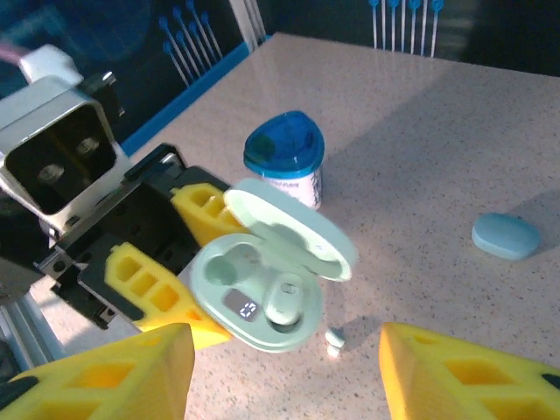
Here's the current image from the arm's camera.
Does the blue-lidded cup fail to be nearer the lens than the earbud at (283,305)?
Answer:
yes
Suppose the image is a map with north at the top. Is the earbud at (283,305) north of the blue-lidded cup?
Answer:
no
